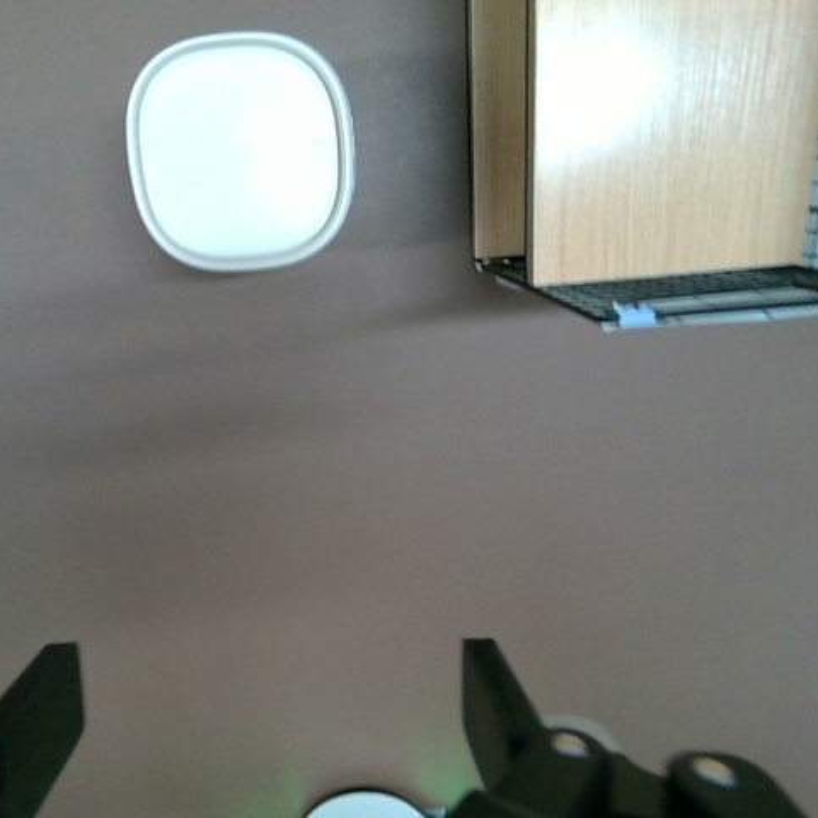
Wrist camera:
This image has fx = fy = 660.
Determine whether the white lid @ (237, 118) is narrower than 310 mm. Yes.
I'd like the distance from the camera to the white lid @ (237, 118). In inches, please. 14.7 in.
